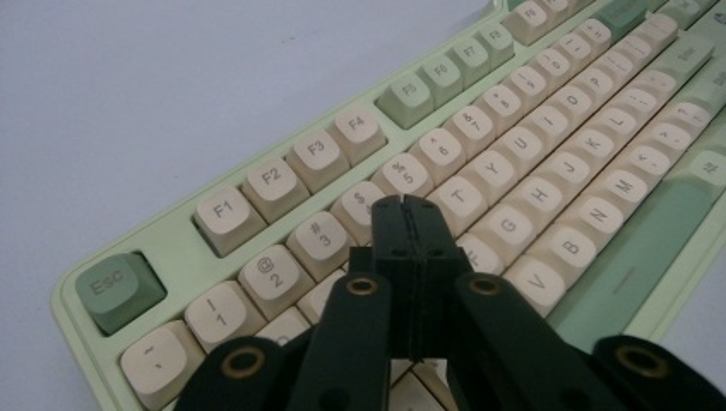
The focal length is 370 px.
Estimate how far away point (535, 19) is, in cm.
18.1
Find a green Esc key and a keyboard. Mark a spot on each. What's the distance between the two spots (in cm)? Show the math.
Green Esc key: at (119, 288), depth: about 10.6 cm
Keyboard: at (548, 125), depth: about 15.3 cm
Offset across the image: about 15.8 cm
Depth offset = 15.3 - 10.6 = 4.7 cm
Distance = sqrt(offset across the image^2 + depth offset^2) = sqrt(15.8^2 + 4.7^2) = 16.5 cm
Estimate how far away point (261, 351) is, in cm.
6.0
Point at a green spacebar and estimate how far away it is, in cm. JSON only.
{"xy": [591, 315], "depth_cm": 11.4}
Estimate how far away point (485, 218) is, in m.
0.133
